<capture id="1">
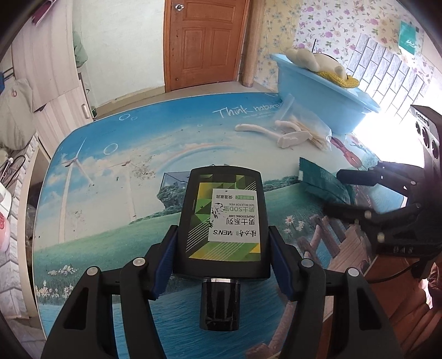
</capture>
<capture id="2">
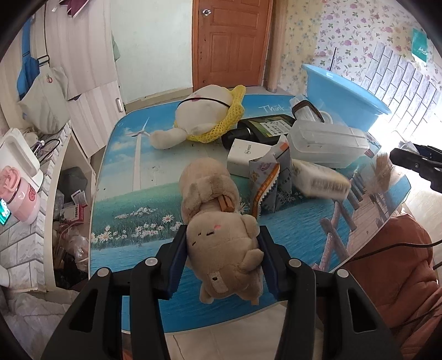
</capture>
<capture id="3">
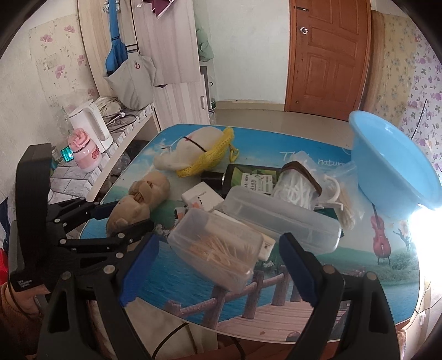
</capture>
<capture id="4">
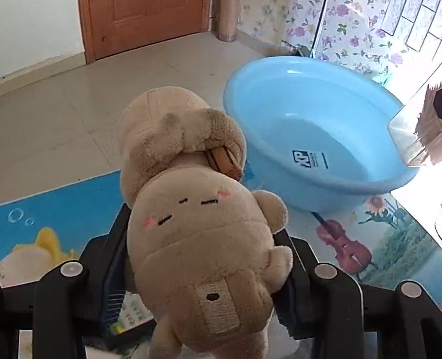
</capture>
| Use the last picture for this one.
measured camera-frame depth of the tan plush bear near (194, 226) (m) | 0.080 |
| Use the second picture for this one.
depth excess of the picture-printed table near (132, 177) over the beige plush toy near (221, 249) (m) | 0.092 |
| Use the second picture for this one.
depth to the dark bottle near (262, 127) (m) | 0.210 |
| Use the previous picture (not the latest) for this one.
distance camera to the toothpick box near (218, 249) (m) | 0.123 |
